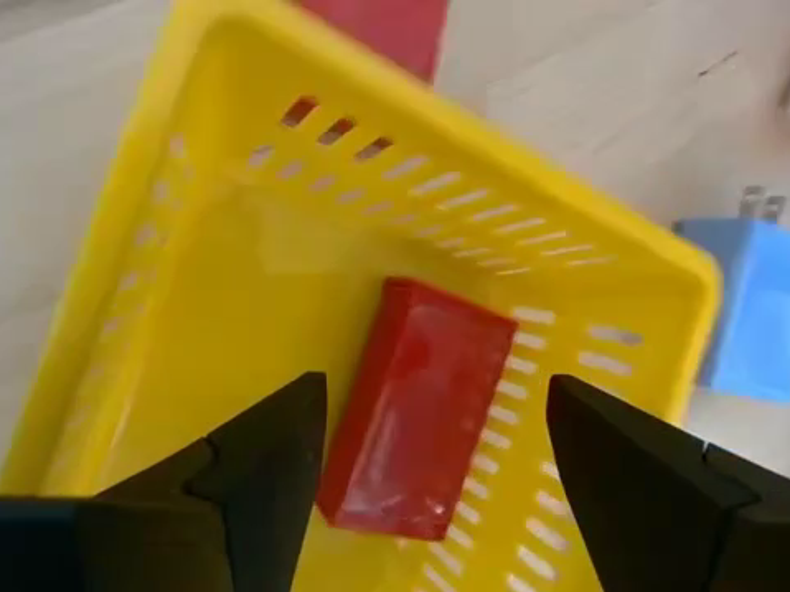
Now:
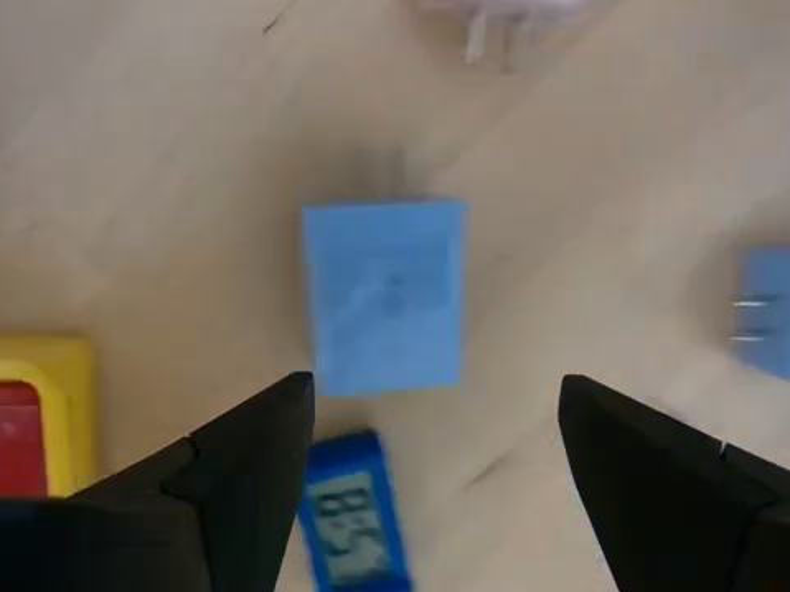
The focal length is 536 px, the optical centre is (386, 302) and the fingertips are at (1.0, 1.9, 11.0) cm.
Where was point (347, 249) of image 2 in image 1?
[767, 263]
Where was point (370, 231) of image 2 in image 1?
[783, 253]
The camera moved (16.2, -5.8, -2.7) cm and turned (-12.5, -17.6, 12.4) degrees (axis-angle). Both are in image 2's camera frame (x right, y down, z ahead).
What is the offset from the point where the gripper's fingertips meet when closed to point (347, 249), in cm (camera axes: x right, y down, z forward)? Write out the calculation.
In image 1: (767, 263)
Lens distortion: small
With the camera's turn undone = (767, 263) rotated by (12.5, 17.6, -12.4) degrees = (1100, -40)
Disparity in x = 1100 − 347 = 753 px
Pixels from centre = 1100 − 386 = 714 px
Depth = (focal length × move right − pixels from centre × move ahead) ÷ disparity = (536 × 16.2 − 714 × (-2.7)) ÷ 753 = (8683.2 − (-1927.8)) ÷ 753 = 10611 ÷ 753 = 14.1 cm
Right of the camera = (x − centre x) × depth ÷ focal length = (347 − 386) × 14.1 ÷ 536 = -1.0 cm
Down from the camera = (y − centre y) × depth ÷ focal length = (249 − 302) × 14.1 ÷ 536 = -1.4 cm
From the fingertips = (right, down, depth) − fingertips = (-1.0, -1.4, 14.1) − (1.0, 1.9, 11.0) = (-2.0, -3.3, 3.1) cm
Is that point where the fingertips would close? no
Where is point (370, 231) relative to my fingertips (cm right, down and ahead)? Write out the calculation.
In image 1: (783, 253)
Lens distortion: small
With the camera's turn undone = (783, 253) rotated by (12.5, 17.6, -12.4) degrees = (1132, -64)
Disparity in x = 1132 − 370 = 762 px
Pixels from centre = 1132 − 386 = 746 px
Depth = (focal length × move right − pixels from centre × move ahead) ÷ disparity = (536 × 16.2 − 746 × (-2.7)) ÷ 762 = (8683.2 − (-2014.2)) ÷ 762 = 10697.4 ÷ 762 = 14.0 cm
Right of the camera = (x − centre x) × depth ÷ focal length = (370 − 386) × 14.0 ÷ 536 = -0.4 cm
Down from the camera = (y − centre y) × depth ÷ focal length = (231 − 302) × 14.0 ÷ 536 = -1.9 cm
From the fingertips = (right, down, depth) − fingertips = (-0.4, -1.9, 14.0) − (1.0, 1.9, 11.0) = (-1.4, -3.8, 3.0) cm
Is that point where the fingertips would close? no
